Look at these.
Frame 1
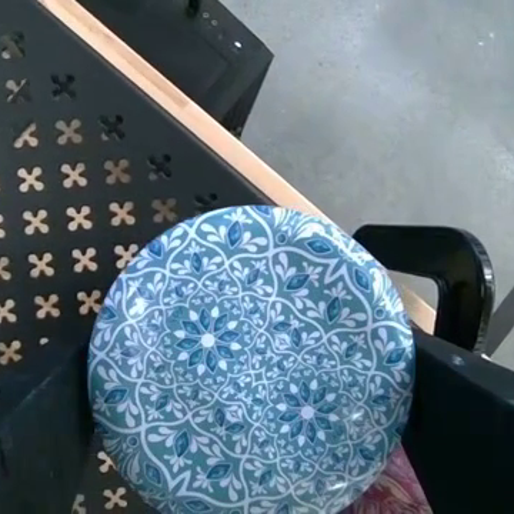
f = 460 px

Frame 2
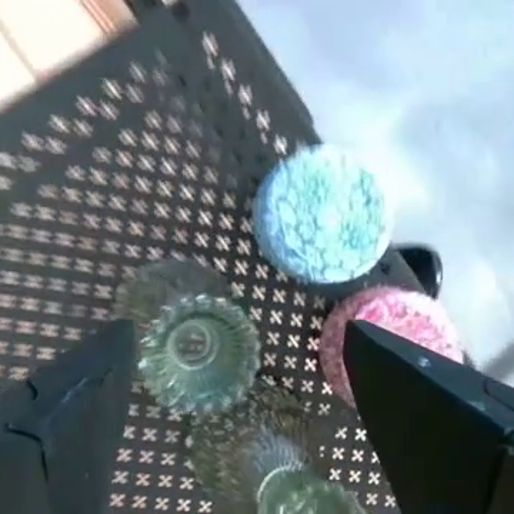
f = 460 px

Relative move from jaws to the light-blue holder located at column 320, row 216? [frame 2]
right by 42 mm; up by 0 mm; forward by 107 mm
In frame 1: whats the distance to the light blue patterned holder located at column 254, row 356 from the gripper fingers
24 mm
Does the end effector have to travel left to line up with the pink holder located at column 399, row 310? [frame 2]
no
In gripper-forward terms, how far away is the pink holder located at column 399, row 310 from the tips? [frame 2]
91 mm
